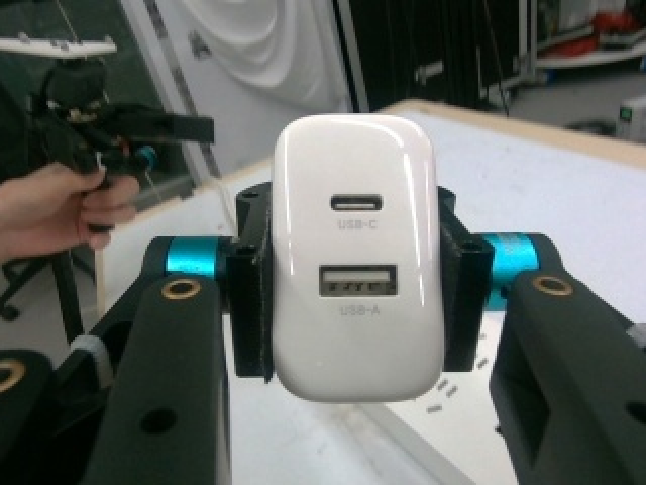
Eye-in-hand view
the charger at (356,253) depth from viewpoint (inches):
3.3
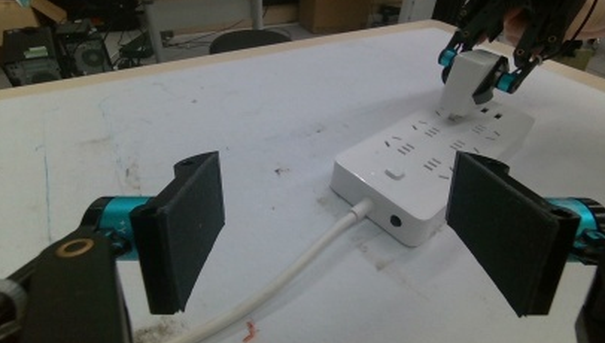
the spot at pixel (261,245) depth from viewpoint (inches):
9.0
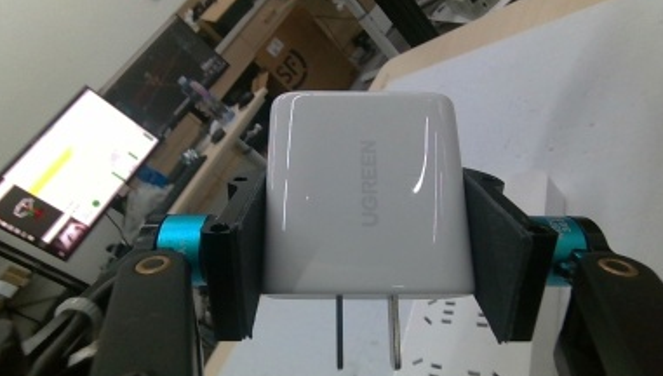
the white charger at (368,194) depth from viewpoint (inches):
3.5
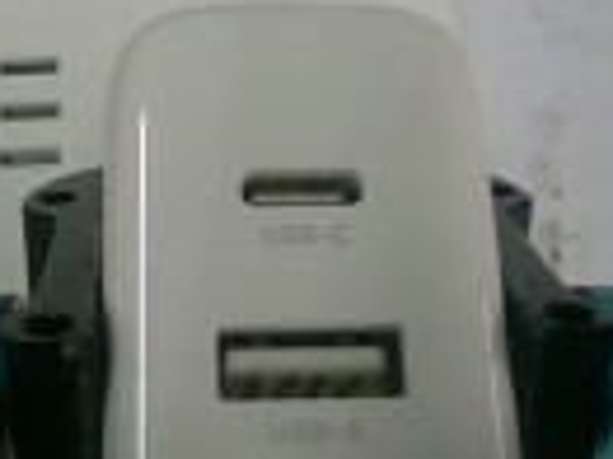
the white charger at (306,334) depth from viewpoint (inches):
3.3
